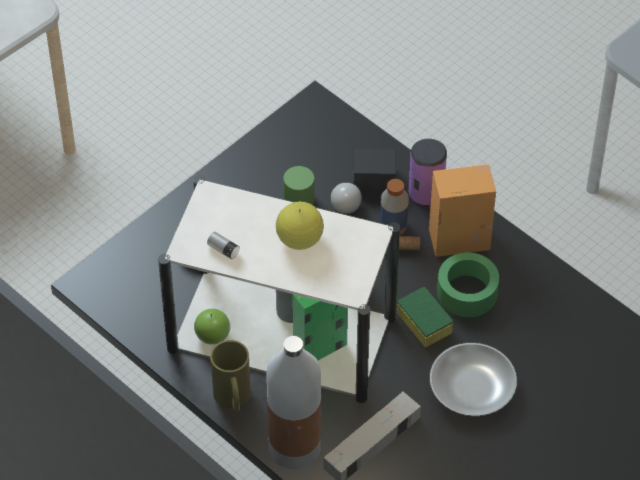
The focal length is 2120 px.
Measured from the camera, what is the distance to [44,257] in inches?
184.73

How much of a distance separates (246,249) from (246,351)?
7.23 inches

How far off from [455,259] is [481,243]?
0.078 meters

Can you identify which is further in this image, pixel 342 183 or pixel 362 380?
pixel 342 183

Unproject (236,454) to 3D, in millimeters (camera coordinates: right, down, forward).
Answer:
(-173, 444, 4385)

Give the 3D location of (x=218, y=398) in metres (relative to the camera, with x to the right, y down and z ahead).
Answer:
(-0.174, 0.272, 3.641)

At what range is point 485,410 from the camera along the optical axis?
3633 millimetres

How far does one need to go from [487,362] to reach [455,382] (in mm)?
69

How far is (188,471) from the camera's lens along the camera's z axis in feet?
10.715

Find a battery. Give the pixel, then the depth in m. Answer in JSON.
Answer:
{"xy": [223, 245], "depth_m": 3.500}

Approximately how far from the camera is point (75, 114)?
4944mm

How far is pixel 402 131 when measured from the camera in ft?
16.120

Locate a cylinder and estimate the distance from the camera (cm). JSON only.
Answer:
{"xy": [299, 185], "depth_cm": 386.6}

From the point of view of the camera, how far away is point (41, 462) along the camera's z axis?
379.2cm

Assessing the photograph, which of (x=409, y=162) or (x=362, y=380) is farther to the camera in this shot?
(x=409, y=162)

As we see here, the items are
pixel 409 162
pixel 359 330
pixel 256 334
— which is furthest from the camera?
pixel 409 162

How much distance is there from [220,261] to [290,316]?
0.266 meters

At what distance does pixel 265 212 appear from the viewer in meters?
3.573

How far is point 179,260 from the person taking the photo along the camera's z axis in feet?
11.521
